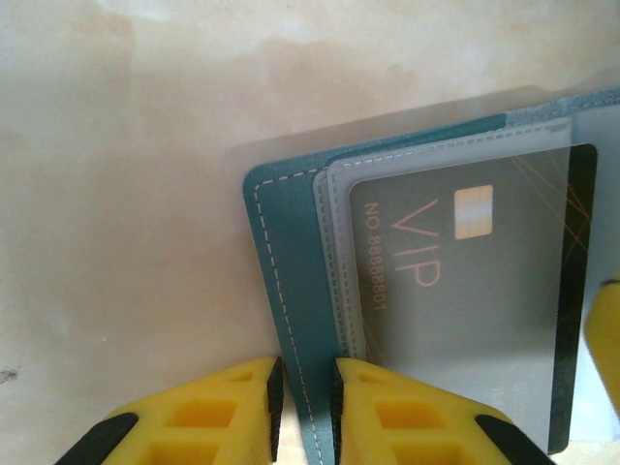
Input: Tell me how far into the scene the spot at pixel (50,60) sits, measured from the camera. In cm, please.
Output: 6.7cm
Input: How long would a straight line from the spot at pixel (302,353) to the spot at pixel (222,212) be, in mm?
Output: 38mm
